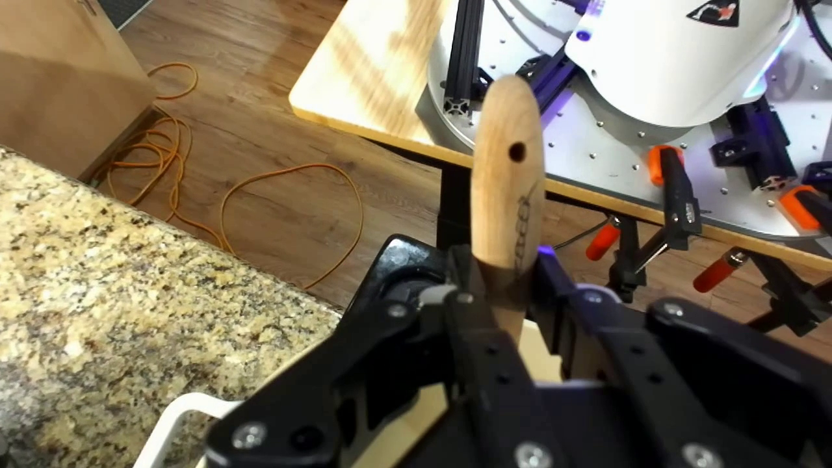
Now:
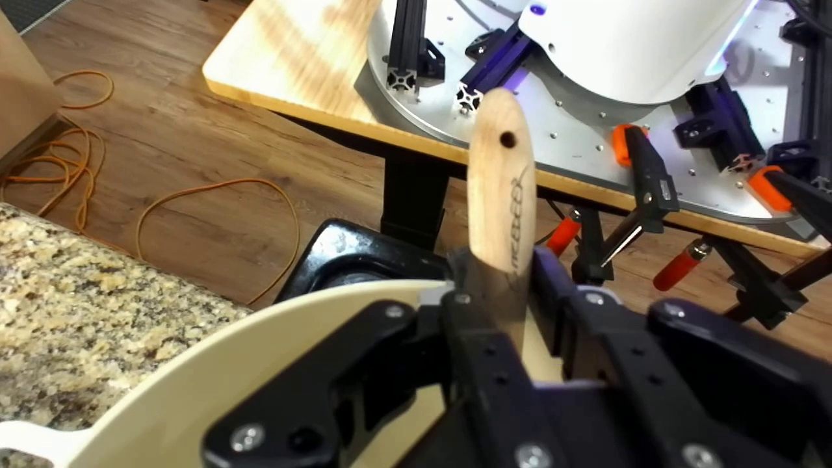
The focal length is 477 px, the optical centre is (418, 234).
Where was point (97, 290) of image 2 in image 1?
[213, 284]
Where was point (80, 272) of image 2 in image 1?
[200, 270]
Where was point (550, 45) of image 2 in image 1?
[593, 71]
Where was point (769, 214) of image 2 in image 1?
[797, 233]
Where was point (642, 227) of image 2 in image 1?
[668, 245]
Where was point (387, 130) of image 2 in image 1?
[442, 151]
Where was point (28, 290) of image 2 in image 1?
[164, 283]
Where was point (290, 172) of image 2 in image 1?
[354, 157]
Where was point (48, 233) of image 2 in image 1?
[175, 237]
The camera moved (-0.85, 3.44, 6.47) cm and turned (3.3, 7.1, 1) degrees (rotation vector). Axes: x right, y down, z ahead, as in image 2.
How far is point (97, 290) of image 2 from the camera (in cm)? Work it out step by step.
In image 1: (213, 284)
Lens distortion: small
Corrected for the turn = (213, 284) rotated by (-3.3, -7.1, -1) degrees = (138, 321)
Shift in x = 138 - 97 = 41 px
Pixels from centre = 138 - 418 = -280 px
Depth = (focal length * move right - pixels from centre * move ahead) / shift = (477 * (-0.85) - (-280) * 6.47) / 41 = (-405.45 - (-1811.6)) / 41 = 1406.15 / 41 = 34.3 cm
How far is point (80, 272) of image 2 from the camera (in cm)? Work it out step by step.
In image 1: (200, 270)
Lens distortion: small
Corrected for the turn = (200, 270) rotated by (-3.3, -7.1, -1) degrees = (123, 306)
Shift in x = 123 - 80 = 43 px
Pixels from centre = 123 - 418 = -295 px
Depth = (focal length * move right - pixels from centre * move ahead) / shift = (477 * (-0.85) - (-295) * 6.47) / 43 = (-405.45 - (-1908.65)) / 43 = 1503.2 / 43 = 35.0 cm
